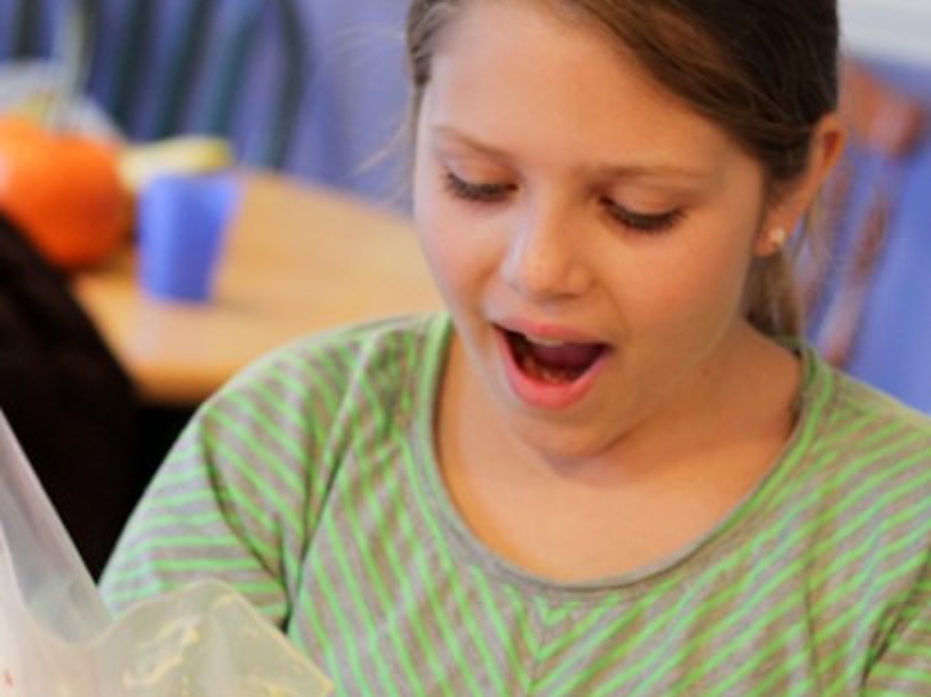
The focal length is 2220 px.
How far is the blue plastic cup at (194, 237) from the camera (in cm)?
218.9
